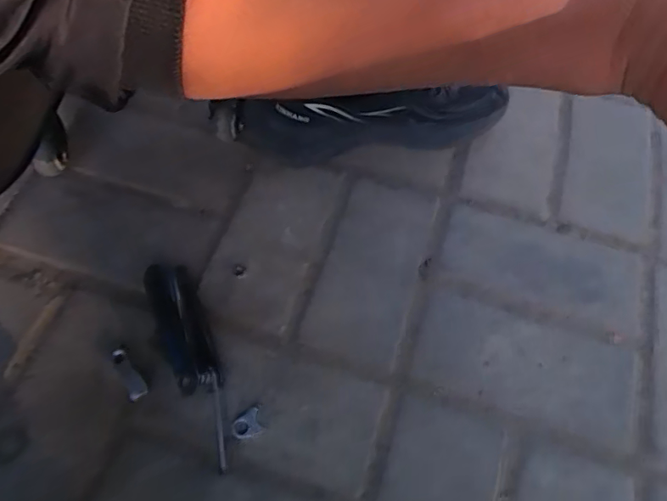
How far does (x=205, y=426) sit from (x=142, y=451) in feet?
0.16

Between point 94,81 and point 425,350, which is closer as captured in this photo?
point 94,81

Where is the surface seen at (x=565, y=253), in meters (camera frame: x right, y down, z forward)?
(0.220, 0.003, 0.518)

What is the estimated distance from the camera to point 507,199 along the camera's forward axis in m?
0.56

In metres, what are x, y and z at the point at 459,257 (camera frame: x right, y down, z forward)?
(0.118, 0.007, 0.513)

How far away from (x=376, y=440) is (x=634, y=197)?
0.36 meters

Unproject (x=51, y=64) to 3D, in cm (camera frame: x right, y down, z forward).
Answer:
(-11.0, -7.2, 21.2)

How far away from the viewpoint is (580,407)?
0.45m

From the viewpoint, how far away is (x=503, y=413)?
1.456ft

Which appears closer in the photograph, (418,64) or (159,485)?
(418,64)

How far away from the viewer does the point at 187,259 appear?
1.611ft

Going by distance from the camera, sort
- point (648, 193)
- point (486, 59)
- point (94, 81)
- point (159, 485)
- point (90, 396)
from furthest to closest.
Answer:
1. point (648, 193)
2. point (90, 396)
3. point (159, 485)
4. point (94, 81)
5. point (486, 59)

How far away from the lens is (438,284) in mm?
501

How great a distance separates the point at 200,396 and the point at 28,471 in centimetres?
13.5

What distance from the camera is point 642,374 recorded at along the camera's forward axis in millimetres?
464

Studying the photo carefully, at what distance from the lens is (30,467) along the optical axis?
1.344 ft

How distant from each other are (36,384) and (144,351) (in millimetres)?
88

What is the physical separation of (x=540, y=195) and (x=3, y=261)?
0.51 metres

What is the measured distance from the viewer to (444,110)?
532 mm

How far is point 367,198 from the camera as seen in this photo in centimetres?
54.6

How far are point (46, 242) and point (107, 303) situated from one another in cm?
8.8

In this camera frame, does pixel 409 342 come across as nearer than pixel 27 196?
Yes

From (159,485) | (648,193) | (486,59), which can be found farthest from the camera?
(648,193)
